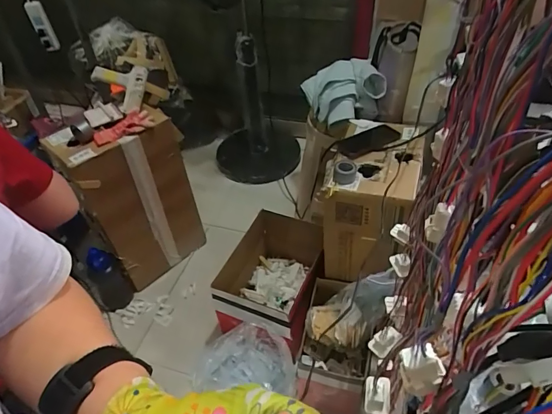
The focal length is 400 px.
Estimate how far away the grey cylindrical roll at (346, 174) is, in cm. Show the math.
Edges: (344, 160), (344, 185)
Physical span ≈ 6.0 cm
Apparent span = 185 − 160 = 25 px
Depth = focal length × physical span / apparent span = 400 × 6.0 / 25 = 96.0 cm
